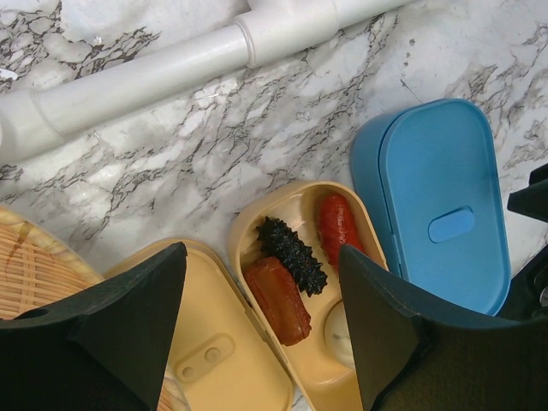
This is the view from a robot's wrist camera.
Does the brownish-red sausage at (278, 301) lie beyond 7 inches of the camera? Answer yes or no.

yes

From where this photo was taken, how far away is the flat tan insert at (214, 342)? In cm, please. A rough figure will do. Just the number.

25

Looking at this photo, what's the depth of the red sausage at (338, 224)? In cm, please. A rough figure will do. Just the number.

25

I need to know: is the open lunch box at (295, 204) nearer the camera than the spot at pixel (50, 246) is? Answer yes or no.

no

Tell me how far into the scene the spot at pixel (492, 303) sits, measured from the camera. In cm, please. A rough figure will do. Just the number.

29

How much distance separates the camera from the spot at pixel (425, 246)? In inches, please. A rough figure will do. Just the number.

10

